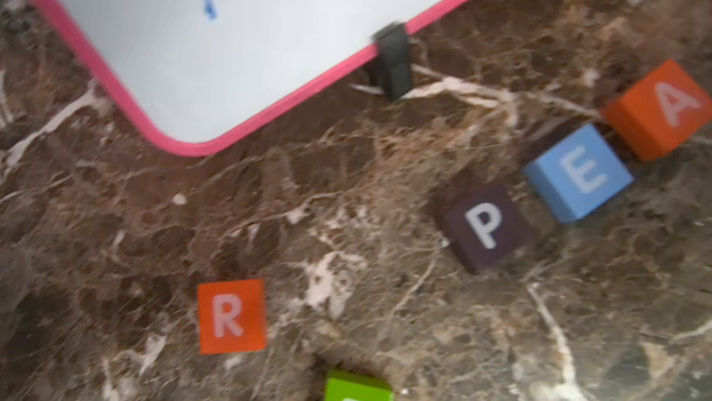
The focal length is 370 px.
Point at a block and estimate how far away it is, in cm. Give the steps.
Position in the image: (578, 176)
Edges: (556, 145), (599, 205)
Size in the image = √((599 − 556)² + (205 − 145)²) = 74 px
True size ≈ 3.0 cm
Distance from the camera = focal length × true size / size in the image = 370 × 3.0 / 74 = 15.0 cm
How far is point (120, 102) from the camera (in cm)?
14.1
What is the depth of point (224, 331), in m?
0.169
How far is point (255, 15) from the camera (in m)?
0.140
